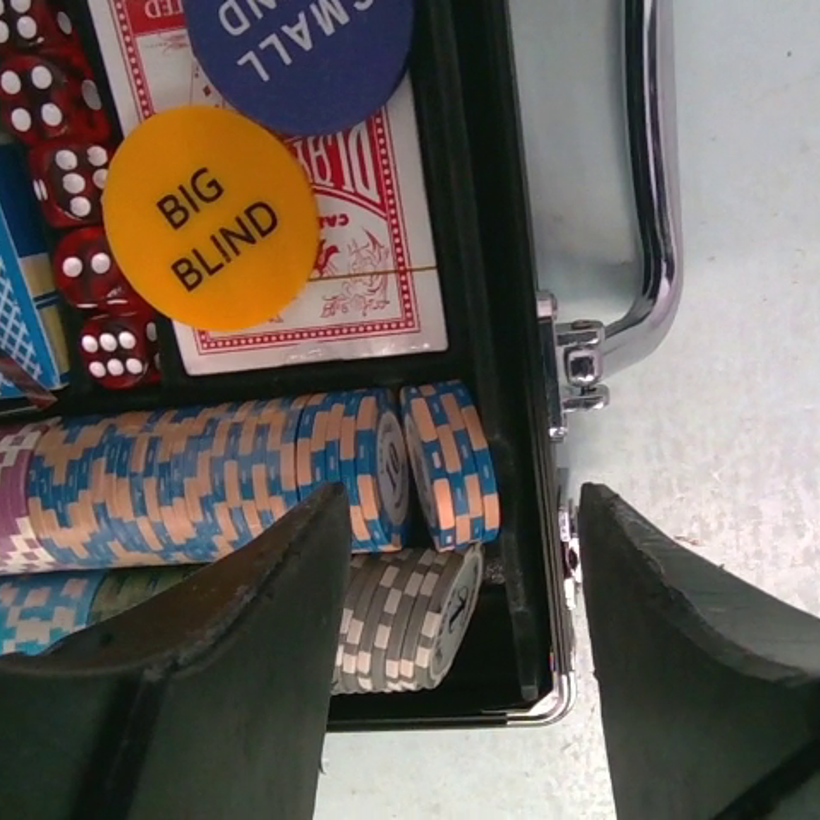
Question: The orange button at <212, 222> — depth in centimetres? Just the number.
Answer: 16.1

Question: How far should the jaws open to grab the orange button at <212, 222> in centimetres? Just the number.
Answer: 4.9

